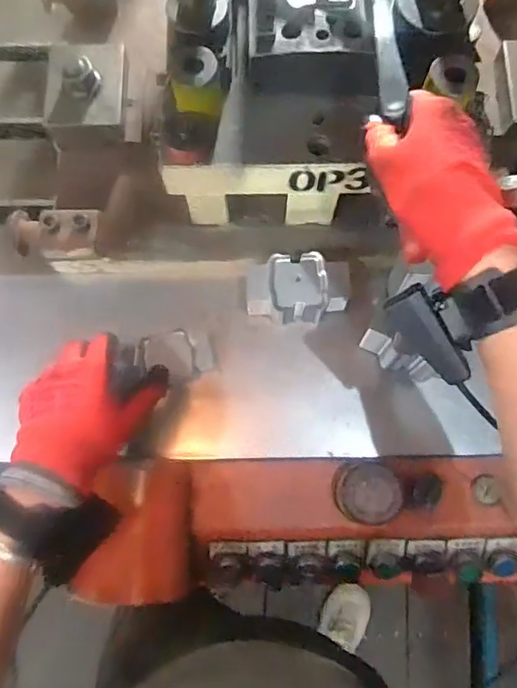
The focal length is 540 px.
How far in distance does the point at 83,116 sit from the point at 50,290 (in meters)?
0.18

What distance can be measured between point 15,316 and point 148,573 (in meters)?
0.29

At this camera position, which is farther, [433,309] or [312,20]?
[312,20]

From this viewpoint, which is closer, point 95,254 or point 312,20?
point 312,20

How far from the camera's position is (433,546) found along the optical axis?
54.2cm

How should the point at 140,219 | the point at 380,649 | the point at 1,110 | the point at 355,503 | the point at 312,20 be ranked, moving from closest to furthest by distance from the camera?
1. the point at 312,20
2. the point at 355,503
3. the point at 140,219
4. the point at 1,110
5. the point at 380,649

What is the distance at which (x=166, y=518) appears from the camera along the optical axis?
0.52 metres

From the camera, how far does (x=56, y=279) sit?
1.912ft

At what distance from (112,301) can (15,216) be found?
129 mm

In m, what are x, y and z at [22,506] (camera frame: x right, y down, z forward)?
(-0.170, 0.117, 0.390)

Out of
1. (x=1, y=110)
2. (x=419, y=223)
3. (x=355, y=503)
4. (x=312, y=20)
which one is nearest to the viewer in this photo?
(x=419, y=223)

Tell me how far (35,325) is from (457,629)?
117.5 centimetres

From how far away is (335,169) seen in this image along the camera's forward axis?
47.8 centimetres

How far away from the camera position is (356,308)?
1.899 feet

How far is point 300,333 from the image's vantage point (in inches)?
22.23

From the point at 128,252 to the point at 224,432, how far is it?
0.692 feet

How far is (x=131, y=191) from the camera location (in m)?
0.58

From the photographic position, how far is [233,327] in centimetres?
56.8

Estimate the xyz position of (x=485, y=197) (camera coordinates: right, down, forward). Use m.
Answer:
(0.135, -0.088, 0.322)

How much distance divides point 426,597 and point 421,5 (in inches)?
48.31

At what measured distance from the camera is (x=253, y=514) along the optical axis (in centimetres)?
54.4

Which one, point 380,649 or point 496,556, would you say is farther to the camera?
point 380,649

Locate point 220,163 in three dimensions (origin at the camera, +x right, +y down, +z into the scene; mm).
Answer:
(-33, -158, 471)
